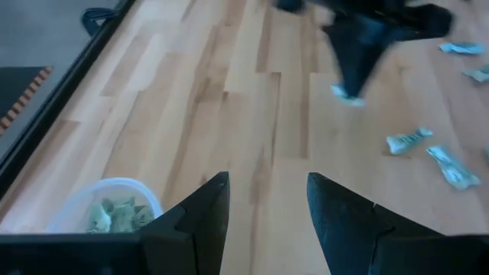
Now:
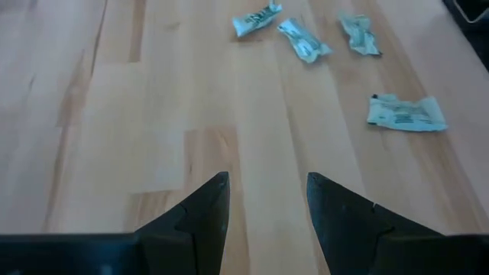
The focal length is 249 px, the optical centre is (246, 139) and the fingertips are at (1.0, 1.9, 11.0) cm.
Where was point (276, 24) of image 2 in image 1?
[424, 145]
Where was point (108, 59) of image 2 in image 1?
[284, 154]
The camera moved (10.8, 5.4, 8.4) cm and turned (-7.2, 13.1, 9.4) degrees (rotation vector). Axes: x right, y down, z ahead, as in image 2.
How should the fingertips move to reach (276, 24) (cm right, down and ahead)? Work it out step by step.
Same point in image 1: (424, 145)
Lens distortion: small
Corrected for the turn = (424, 145) rotated by (7.2, -13.1, -9.4) degrees = (347, 93)
Shift in x = 347 - 276 = 71 px
Pixels from centre = 347 - 246 = 101 px
Depth = (focal length × move right - pixels from centre × move ahead) / shift = (249 × 10.8 - 101 × 8.4) / 71 = (2689.2 - 848.4) / 71 = 1840.8 / 71 = 25.9 cm
Right of the camera ≈ 3.1 cm
Down from the camera ≈ -12.2 cm
From the fingertips = (right, down, depth) - fingertips = (3.1, -12.2, 25.9) - (1.0, 1.9, 11.0) = (2.1, -14.1, 14.9) cm
If I closed now, would that point be between the fingertips? no
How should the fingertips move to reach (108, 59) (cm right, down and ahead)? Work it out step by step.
Same point in image 1: (284, 154)
Lens distortion: small
Corrected for the turn = (284, 154) rotated by (7.2, -13.1, -9.4) degrees = (226, 121)
Shift in x = 226 - 108 = 118 px
Pixels from centre = 226 - 246 = -20 px
Depth = (focal length × move right - pixels from centre × move ahead) / shift = (249 × 10.8 - (-20) × 8.4) / 118 = (2689.2 - (-168)) / 118 = 2857.2 / 118 = 24.2 cm
Right of the camera ≈ -13.7 cm
Down from the camera ≈ -7.9 cm
From the fingertips = (right, down, depth) - fingertips = (-13.7, -7.9, 24.2) - (1.0, 1.9, 11.0) = (-14.7, -9.8, 13.2) cm
If I closed now, would that point be between the fingertips? no
